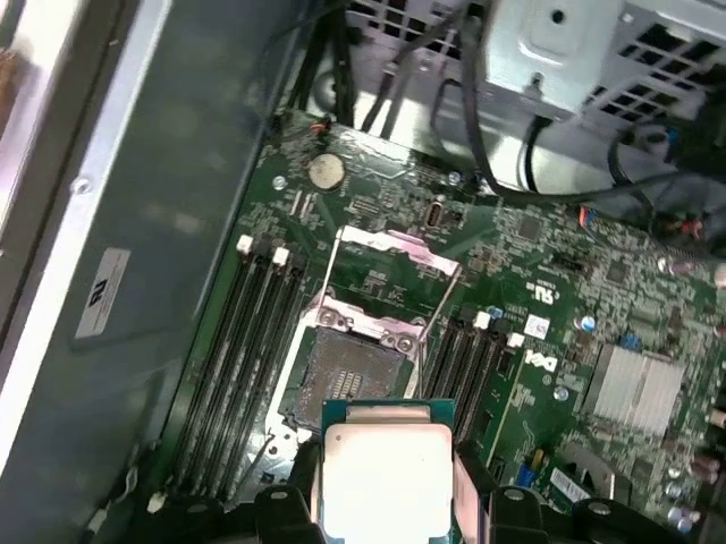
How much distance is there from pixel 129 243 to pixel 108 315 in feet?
0.088

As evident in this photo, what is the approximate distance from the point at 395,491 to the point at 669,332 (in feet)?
0.696

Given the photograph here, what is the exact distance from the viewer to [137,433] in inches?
9.18

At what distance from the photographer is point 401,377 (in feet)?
0.850

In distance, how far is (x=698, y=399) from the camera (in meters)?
0.266

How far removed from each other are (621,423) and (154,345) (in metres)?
0.254

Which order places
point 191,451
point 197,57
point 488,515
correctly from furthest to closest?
point 191,451, point 197,57, point 488,515

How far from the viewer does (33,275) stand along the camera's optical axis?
0.107 m

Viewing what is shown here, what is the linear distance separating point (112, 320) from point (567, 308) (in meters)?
0.235

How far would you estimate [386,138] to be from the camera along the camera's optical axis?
27.7 centimetres

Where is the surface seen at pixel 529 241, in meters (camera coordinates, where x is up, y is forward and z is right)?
(0.021, 0.264, 0.099)

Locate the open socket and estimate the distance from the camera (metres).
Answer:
(353, 360), 0.257 metres

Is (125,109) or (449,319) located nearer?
(125,109)

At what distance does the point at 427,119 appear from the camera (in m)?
0.278

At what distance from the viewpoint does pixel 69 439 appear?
0.154 m

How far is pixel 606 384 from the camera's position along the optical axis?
0.828ft

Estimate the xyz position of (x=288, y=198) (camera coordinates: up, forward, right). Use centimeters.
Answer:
(4.6, 26.0, -4.2)

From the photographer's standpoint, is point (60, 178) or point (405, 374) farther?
point (405, 374)
